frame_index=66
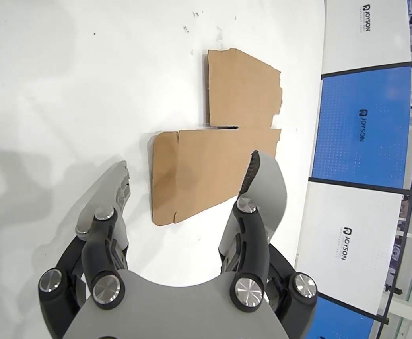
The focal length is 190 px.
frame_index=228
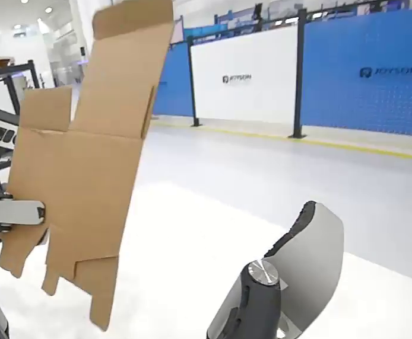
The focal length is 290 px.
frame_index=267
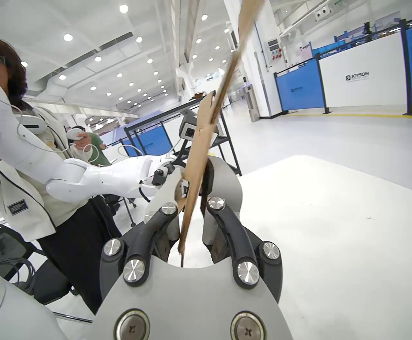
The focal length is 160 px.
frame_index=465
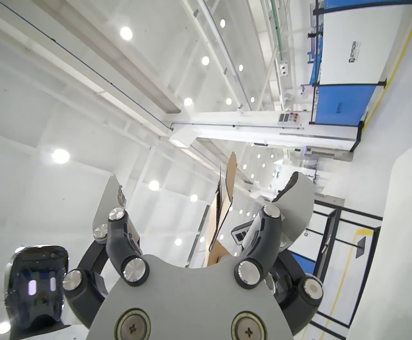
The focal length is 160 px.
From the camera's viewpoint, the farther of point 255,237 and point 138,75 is point 138,75.
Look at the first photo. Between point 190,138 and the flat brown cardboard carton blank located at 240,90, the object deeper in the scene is the flat brown cardboard carton blank located at 240,90.
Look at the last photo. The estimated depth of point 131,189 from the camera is 330.5 cm.
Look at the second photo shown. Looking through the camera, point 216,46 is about 342.3 cm away.
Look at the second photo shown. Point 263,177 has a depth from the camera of 243.0 cm.
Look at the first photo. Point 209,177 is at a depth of 19.7 cm.
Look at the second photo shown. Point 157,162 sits 286.3 cm from the camera.
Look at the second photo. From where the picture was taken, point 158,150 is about 320.6 cm away.
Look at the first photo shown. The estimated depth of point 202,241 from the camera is 20.3 cm.
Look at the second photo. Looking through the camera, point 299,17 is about 281.2 cm away.
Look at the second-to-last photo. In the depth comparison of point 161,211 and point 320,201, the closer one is point 161,211.
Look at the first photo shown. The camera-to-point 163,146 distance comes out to 14.7 cm.
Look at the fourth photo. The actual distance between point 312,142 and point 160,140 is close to 356.5 cm.
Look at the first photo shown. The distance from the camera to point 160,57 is 13.6 cm.
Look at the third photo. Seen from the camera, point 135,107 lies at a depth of 560.3 cm.
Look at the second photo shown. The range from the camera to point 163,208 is 63.7 cm.
